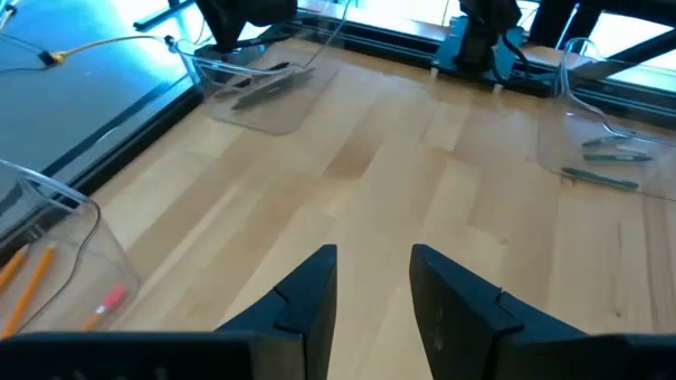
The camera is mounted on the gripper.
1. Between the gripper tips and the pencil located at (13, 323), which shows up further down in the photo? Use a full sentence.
The pencil located at (13, 323) is further down in the photo.
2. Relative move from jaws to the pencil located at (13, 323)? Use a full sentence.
To land the fingertips on the pencil located at (13, 323), translate the gripper 0.32 m to the left, 0.17 m down and 0.18 m forward.
